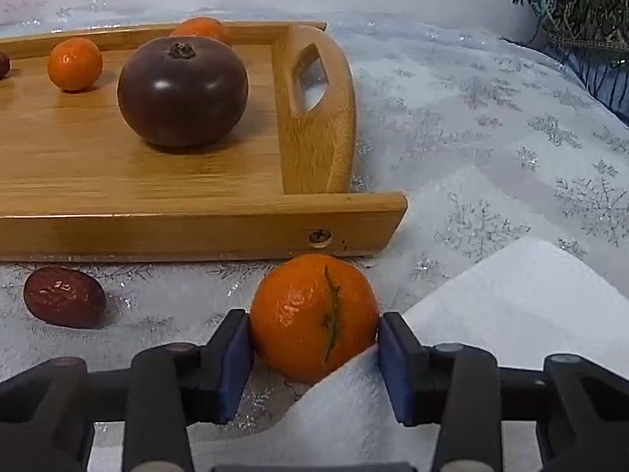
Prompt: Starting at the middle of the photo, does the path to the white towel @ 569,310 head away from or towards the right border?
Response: Towards

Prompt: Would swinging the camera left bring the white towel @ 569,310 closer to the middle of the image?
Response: No

